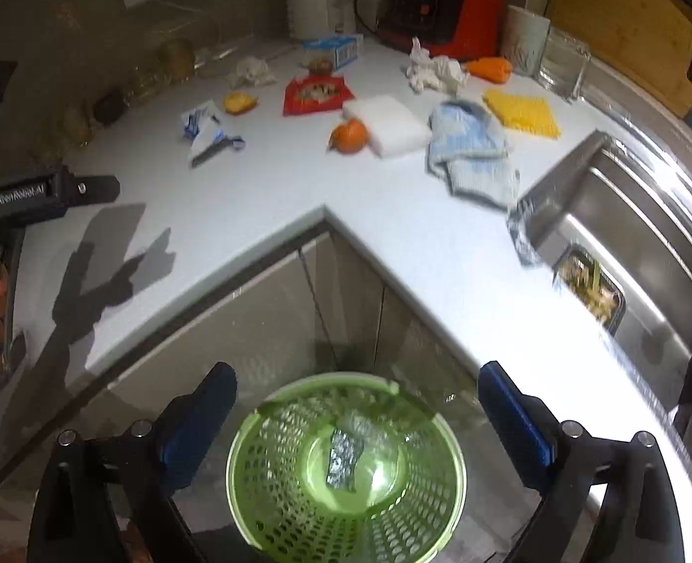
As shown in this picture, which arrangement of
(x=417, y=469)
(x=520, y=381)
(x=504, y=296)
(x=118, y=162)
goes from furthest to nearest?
(x=417, y=469) → (x=118, y=162) → (x=504, y=296) → (x=520, y=381)

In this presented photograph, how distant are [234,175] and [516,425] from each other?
0.300 metres

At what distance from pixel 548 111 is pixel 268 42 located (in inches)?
24.07

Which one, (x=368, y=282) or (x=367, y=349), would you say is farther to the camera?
(x=367, y=349)

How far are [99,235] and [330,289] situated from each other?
0.983ft

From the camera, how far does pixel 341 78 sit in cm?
37.0

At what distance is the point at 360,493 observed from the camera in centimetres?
44.2

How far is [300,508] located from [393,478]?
0.564ft

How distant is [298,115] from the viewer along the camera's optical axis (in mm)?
326

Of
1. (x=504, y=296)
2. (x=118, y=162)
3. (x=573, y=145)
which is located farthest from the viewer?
(x=118, y=162)

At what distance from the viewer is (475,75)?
0.385 metres

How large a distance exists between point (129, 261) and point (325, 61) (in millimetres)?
379

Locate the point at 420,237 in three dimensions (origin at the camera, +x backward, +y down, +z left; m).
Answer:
(-0.227, -0.034, -0.057)

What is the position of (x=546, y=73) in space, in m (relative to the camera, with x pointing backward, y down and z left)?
(-0.377, -0.391, -0.373)

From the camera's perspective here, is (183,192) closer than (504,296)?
No

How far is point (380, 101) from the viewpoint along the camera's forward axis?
30.1 cm

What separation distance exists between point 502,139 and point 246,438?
41.5 centimetres

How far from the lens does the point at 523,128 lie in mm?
297

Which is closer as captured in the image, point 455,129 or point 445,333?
point 445,333

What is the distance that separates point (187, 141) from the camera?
32.6 cm

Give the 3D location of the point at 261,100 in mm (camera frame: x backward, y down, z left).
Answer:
(-361, -252, 120)

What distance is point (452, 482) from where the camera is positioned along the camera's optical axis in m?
0.270

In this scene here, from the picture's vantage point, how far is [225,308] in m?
0.277
